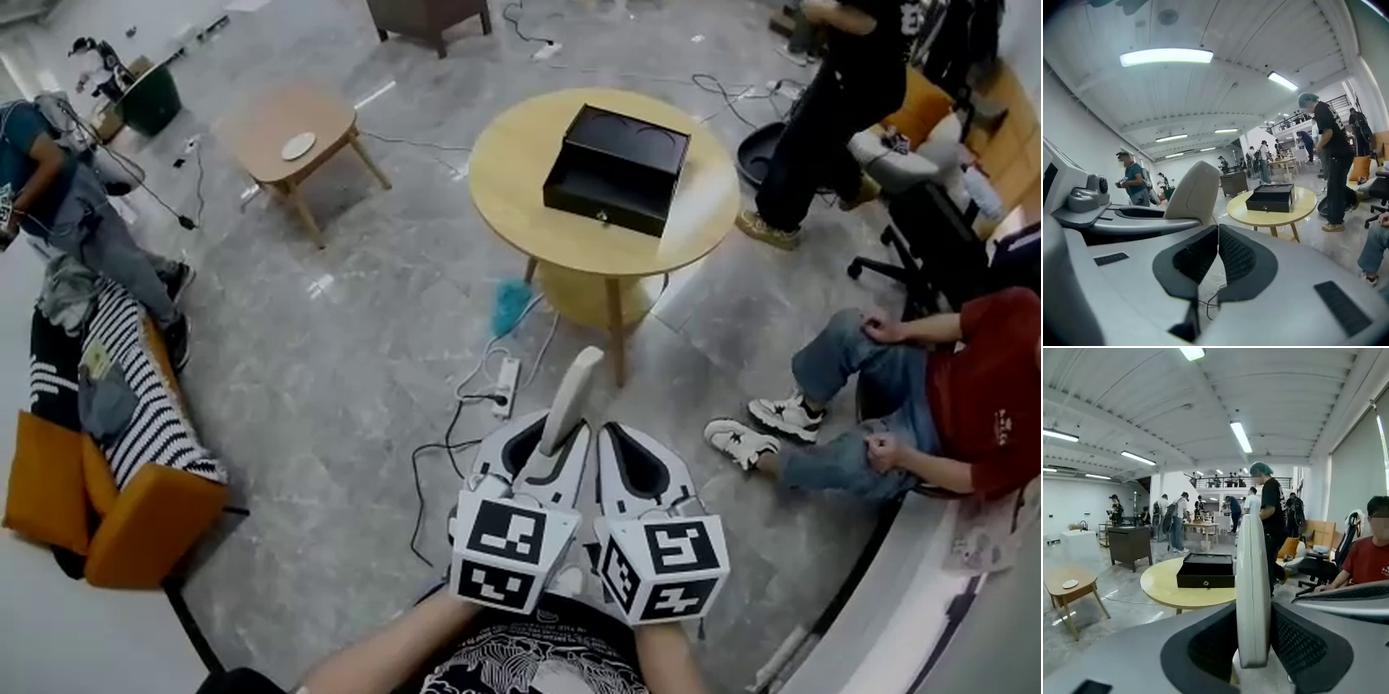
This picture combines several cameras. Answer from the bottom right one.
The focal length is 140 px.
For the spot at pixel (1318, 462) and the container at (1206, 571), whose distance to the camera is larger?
the spot at pixel (1318, 462)
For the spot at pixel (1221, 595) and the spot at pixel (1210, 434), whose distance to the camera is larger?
the spot at pixel (1210, 434)
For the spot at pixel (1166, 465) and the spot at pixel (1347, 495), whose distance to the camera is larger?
the spot at pixel (1166, 465)
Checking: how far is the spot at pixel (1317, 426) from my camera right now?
2.13 meters
